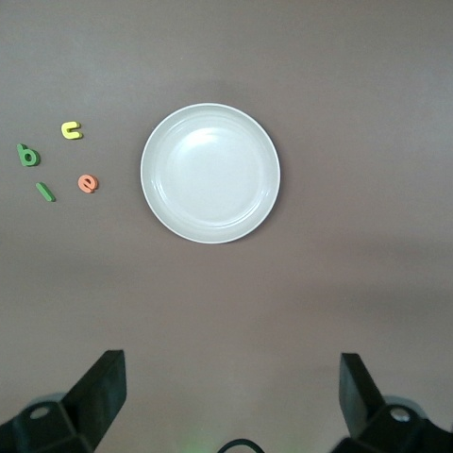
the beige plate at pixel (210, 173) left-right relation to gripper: Left.
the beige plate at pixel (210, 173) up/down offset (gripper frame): Up: 10 centimetres.
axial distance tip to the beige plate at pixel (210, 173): 39 centimetres.
